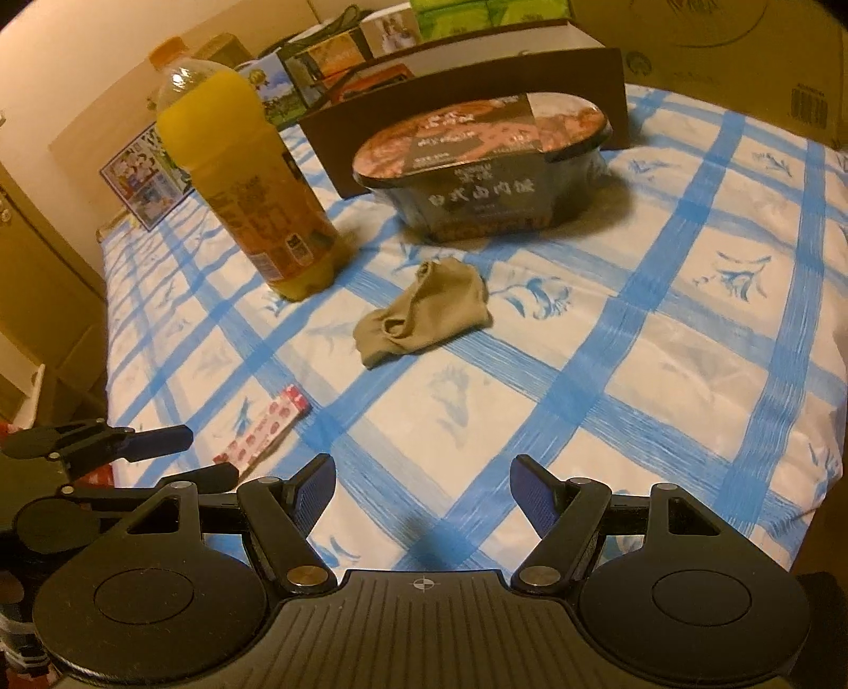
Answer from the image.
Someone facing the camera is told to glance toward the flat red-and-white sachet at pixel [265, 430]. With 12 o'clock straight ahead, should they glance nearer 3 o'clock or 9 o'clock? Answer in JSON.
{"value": "3 o'clock"}

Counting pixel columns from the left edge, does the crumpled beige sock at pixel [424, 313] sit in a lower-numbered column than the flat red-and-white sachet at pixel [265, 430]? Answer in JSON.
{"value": "no"}

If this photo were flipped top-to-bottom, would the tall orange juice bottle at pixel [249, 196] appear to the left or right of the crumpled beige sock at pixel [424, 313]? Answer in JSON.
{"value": "left"}

